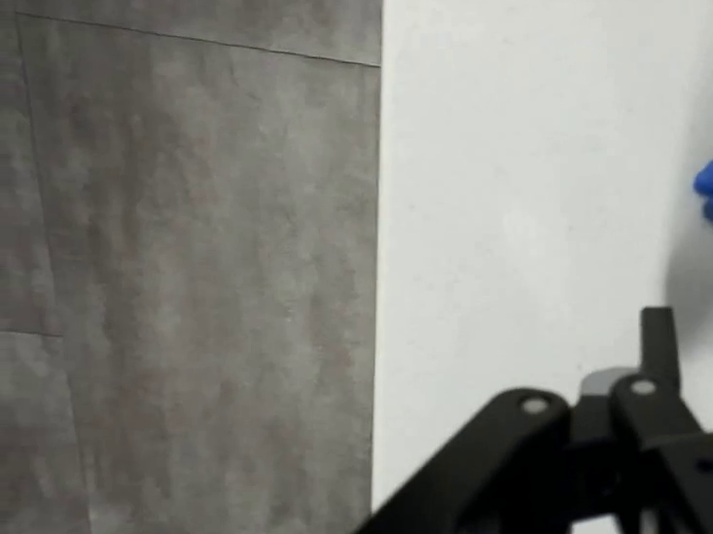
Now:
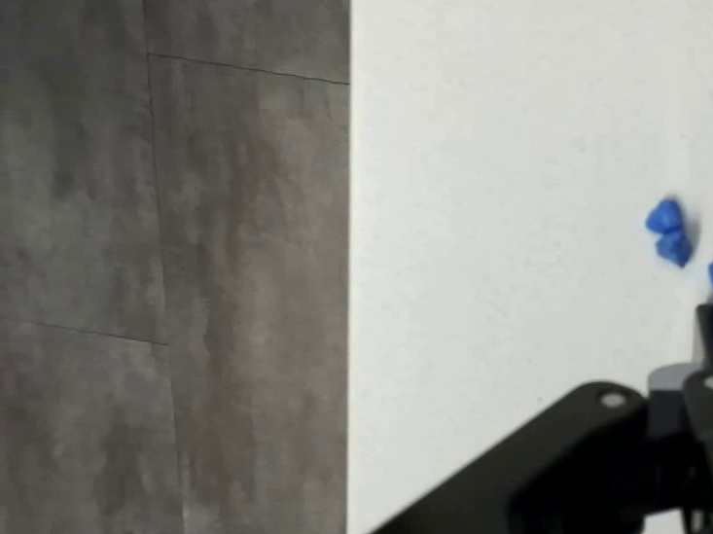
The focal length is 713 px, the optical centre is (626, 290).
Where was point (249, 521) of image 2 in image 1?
[166, 518]
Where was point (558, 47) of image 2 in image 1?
[606, 2]
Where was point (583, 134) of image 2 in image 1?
[629, 95]
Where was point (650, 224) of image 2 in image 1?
[697, 186]
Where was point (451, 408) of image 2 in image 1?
[484, 383]
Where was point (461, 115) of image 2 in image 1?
[500, 75]
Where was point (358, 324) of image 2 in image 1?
[383, 300]
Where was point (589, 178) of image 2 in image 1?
[635, 140]
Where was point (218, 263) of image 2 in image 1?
[115, 245]
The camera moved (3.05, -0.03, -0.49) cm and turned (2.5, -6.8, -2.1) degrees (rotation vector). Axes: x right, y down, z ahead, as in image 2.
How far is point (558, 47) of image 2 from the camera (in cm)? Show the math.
Same point in image 1: (606, 2)
Lens distortion: small
With the camera's turn undone = (606, 2) rotated by (-2.5, 6.8, 2.1) degrees = (700, 37)
Shift in x = 700 − 558 = 142 px
Pixels from centre = 700 − 626 = 74 px
Depth = (focal length × move right − pixels from centre × move ahead) ÷ shift = (713 × 3.05 − 74 × (-0.49)) ÷ 142 = (2174.65 − (-36.26)) ÷ 142 = 2210.91 ÷ 142 = 15.6 cm
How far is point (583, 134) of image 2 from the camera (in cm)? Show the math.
Same point in image 1: (629, 95)
Lens distortion: small
With the camera's turn undone = (629, 95) rotated by (-2.5, 6.8, 2.1) degrees = (720, 128)
Shift in x = 720 − 583 = 137 px
Pixels from centre = 720 − 626 = 94 px
Depth = (focal length × move right − pixels from centre × move ahead) ÷ shift = (713 × 3.05 − 94 × (-0.49)) ÷ 137 = (2174.65 − (-46.06)) ÷ 137 = 2220.71 ÷ 137 = 16.2 cm
